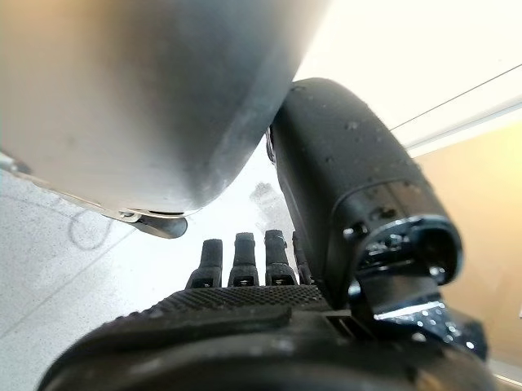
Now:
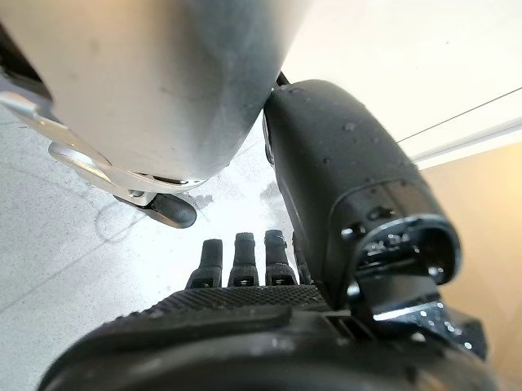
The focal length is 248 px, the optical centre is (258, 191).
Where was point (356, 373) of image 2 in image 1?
on the gripper
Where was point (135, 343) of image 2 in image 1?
on the gripper
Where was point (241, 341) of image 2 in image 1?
on the gripper
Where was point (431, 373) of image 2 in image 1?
on the gripper
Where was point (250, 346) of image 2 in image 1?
on the gripper
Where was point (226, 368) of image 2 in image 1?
on the gripper
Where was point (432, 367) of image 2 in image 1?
on the gripper
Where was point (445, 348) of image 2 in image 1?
on the gripper
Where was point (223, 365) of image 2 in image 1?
on the gripper
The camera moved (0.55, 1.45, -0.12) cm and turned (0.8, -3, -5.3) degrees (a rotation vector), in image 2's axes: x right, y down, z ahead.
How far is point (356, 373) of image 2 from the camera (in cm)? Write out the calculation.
Match in image 1: it moves with the camera, so can't triangulate
Depth ≈ 4.1 cm
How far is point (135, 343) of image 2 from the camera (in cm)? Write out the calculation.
Match in image 1: it moves with the camera, so can't triangulate
Depth ≈ 4.8 cm
